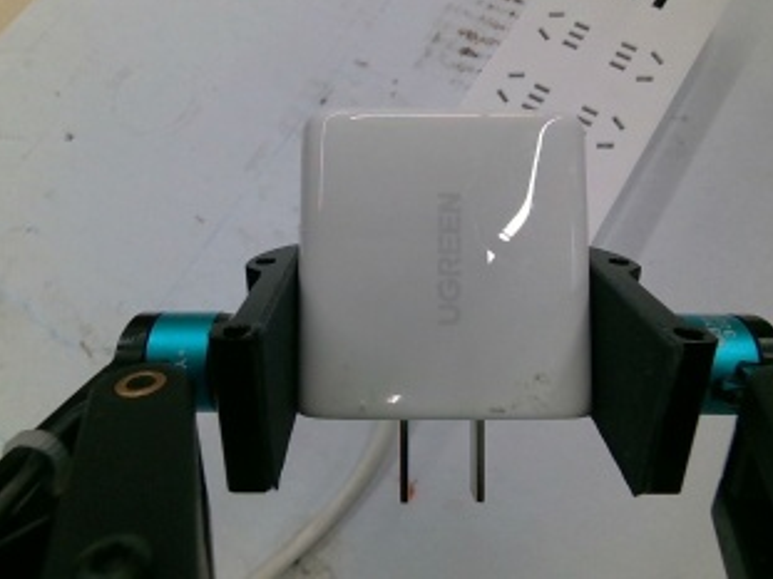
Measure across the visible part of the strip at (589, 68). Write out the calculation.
Physical size ~ 8.4 cm
Opposite edges: (515, 26), (664, 110)
Size in the image = sqrt((664 - 515)**2 + (110 - 26)**2) = 171 px
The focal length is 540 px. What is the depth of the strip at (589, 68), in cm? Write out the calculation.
Depth = focal length * physical size / size in the image = 540 * 8.4 / 171 = 26.5 cm
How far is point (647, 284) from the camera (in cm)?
25.6
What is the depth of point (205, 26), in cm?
32.5
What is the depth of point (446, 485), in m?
0.237
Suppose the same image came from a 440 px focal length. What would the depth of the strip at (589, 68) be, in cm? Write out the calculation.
Depth = focal length * physical size / size in the image = 440 * 8.4 / 171 = 21.6 cm
